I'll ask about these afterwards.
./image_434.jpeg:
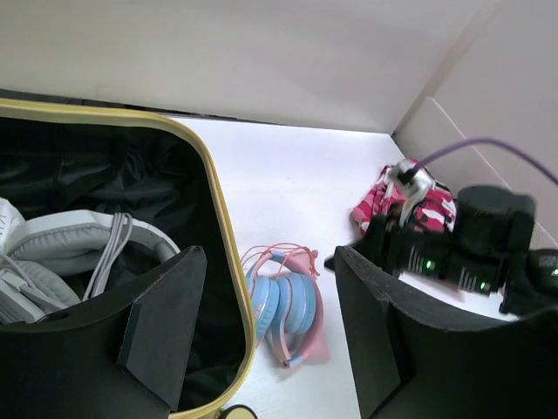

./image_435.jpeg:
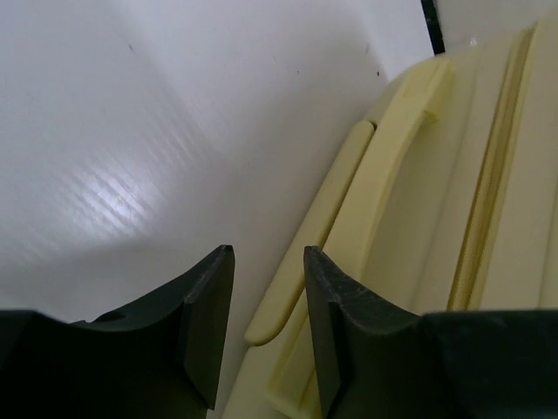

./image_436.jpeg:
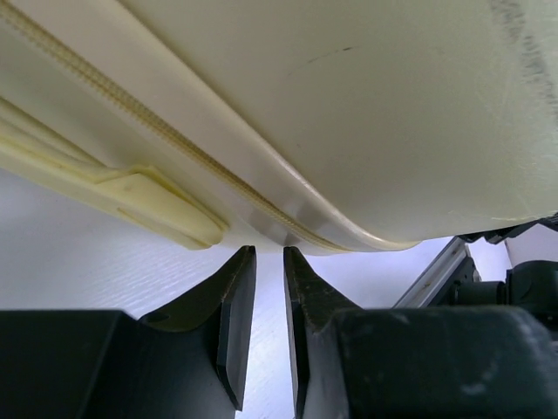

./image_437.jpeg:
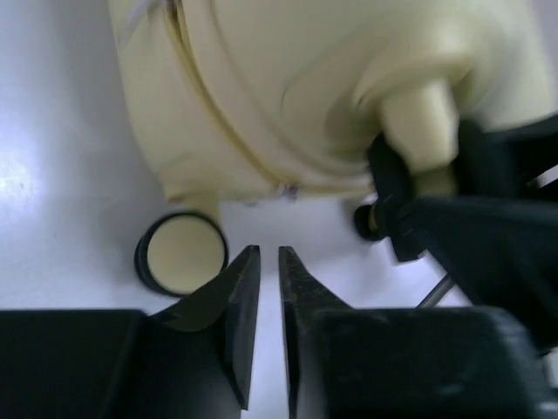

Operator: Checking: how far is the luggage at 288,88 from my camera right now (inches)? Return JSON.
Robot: {"answer_in": 5.8}
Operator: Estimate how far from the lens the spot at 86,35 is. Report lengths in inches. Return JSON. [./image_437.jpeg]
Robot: {"answer_in": 9.2}
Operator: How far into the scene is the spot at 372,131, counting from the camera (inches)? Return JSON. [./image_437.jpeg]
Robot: {"answer_in": 6.1}
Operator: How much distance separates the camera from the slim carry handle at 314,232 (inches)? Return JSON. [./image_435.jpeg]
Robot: {"answer_in": 7.8}
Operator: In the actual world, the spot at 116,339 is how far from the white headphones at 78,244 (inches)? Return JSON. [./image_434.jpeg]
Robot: {"answer_in": 15.3}
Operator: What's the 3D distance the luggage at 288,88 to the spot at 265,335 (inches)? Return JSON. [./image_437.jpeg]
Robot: {"answer_in": 8.3}
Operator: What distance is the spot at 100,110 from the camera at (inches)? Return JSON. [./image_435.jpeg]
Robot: {"answer_in": 5.7}
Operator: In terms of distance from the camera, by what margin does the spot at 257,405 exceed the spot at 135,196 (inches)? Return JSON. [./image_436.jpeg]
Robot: {"answer_in": 4.1}
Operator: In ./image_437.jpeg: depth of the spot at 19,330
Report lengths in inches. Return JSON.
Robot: {"answer_in": 1.2}
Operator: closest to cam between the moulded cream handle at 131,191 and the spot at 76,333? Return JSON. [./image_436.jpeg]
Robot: {"answer": "spot at 76,333"}
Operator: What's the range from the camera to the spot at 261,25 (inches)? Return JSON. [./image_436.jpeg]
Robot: {"answer_in": 3.1}
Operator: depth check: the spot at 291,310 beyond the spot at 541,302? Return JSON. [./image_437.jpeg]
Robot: {"answer": false}
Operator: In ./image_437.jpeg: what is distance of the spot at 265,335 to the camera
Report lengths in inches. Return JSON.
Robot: {"answer_in": 11.3}
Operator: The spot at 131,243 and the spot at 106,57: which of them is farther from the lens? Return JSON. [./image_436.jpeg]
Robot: {"answer": "spot at 131,243"}
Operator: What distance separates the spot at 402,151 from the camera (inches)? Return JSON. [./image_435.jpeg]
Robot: {"answer_in": 7.0}
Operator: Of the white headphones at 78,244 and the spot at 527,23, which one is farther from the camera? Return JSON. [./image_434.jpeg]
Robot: {"answer": "spot at 527,23"}
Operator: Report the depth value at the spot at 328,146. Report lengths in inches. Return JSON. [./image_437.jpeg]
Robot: {"answer_in": 6.6}
